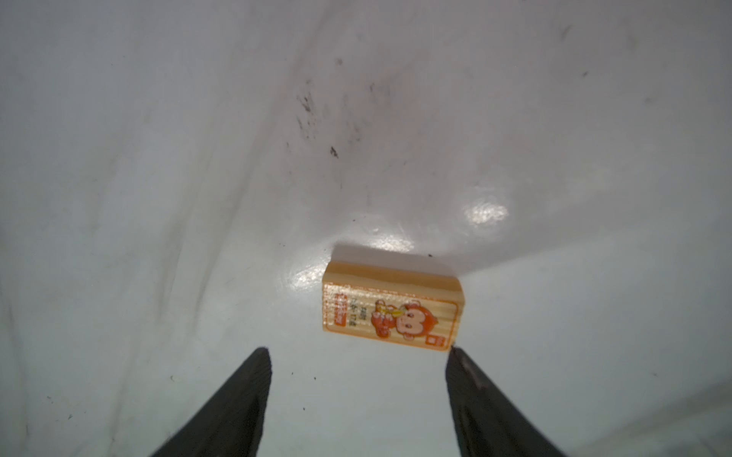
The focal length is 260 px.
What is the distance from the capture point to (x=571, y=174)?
0.091 metres

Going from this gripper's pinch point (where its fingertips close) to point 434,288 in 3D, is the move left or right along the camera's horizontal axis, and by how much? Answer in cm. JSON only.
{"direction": "right", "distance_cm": 3.4}

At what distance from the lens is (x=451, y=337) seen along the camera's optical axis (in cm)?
11.1

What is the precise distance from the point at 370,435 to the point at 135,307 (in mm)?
173

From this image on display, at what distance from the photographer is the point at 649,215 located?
0.093 meters

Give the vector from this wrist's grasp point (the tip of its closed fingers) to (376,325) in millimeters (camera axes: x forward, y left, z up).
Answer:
(21, -9, 5)

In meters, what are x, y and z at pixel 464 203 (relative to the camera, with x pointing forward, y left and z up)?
(0.102, -0.043, 0.005)

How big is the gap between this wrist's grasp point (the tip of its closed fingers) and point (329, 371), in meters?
0.074

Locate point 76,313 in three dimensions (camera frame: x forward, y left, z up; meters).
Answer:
(0.173, 0.191, -0.062)

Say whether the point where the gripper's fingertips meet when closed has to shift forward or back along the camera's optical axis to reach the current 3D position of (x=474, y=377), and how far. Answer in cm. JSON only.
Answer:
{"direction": "back", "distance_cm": 1.9}

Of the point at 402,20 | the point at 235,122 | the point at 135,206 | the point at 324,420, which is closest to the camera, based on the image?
the point at 402,20

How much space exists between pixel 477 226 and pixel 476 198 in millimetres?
12

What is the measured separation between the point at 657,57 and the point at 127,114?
191 mm

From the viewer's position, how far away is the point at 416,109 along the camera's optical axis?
91 millimetres

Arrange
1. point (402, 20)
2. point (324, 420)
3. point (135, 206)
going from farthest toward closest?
point (324, 420), point (135, 206), point (402, 20)

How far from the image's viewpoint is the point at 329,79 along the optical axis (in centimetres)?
9.2

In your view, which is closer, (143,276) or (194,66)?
(194,66)

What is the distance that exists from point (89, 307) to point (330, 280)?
0.177m

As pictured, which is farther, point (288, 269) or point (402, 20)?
point (288, 269)

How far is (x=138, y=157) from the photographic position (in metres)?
0.117

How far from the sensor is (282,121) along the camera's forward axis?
0.101 metres

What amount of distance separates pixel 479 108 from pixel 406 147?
0.090ft

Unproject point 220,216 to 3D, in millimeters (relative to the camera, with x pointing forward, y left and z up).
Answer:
(123, 66, 0)

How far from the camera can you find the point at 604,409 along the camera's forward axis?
13.2 cm

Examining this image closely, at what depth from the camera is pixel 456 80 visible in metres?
0.086
